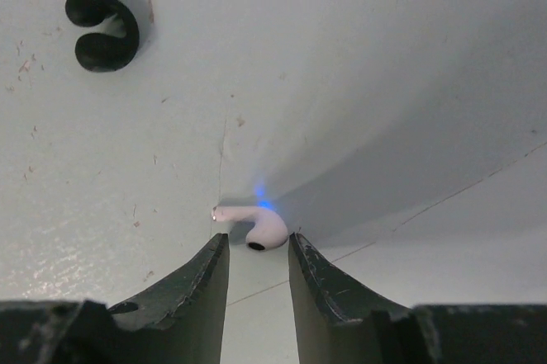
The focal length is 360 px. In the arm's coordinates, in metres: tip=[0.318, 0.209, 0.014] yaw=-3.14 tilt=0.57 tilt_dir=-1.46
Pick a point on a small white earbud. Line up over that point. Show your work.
Small white earbud: at (268, 235)
Where the gripper would land: (258, 240)
Offset right in the picture ≈ 0.004 m
Offset up in the picture ≈ 0.002 m
Picture right, in the arm's axes = (cos(yaw), sin(yaw)) = (cos(-3.14), sin(-3.14)) = (-1.000, -0.002)
Picture up, in the arm's axes = (-sin(yaw), cos(yaw)) = (0.002, -1.000)
Move = offset right × picture right + offset up × picture up = 0.004 × (-1.000, -0.002) + 0.002 × (0.002, -1.000) = (-0.004, -0.002) m
Goal = tip + move = (0.318, 0.209) + (-0.004, -0.002) = (0.314, 0.207) m
Distance to move = √((-0.004)² + (-0.002)²) = 0.004 m
Lined up before the move (within 0.02 m)? 0.004 < 0.02, so yes
